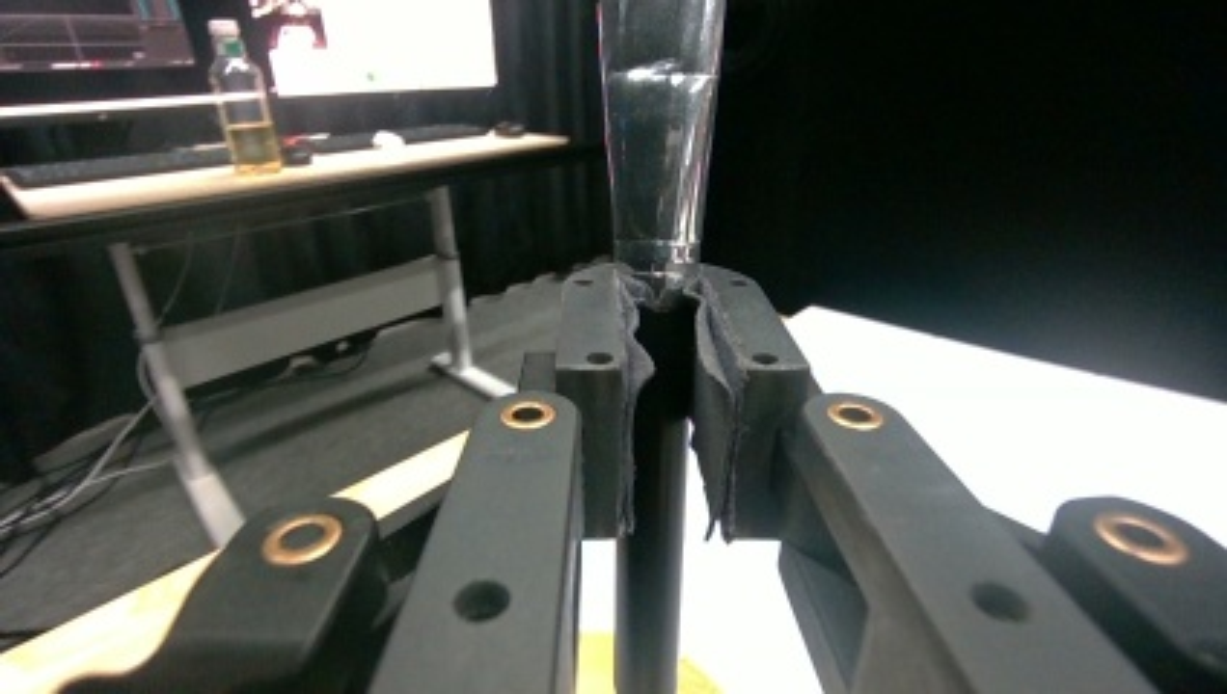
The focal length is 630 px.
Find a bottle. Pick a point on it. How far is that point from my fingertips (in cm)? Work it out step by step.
Where the fingertips would meet: pixel (669, 358), depth ≈ 11.2 cm
Bottle: pixel (235, 79), depth ≈ 106.0 cm
Ahead = object depth − fingertip depth = 106.0 − 11.2 = 94.8 cm
Right of the fingertips ≈ -65.3 cm
Down from the fingertips ≈ -45.8 cm
Straight-line distance = √(ahead² + right² + down²) = √(94.8² + (-65.3)² + (-45.8)²) = 123.9 cm
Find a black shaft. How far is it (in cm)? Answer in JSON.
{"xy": [649, 547], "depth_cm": 10.5}
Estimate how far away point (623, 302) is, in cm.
9.3
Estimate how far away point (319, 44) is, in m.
1.466
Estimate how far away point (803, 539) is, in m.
0.079
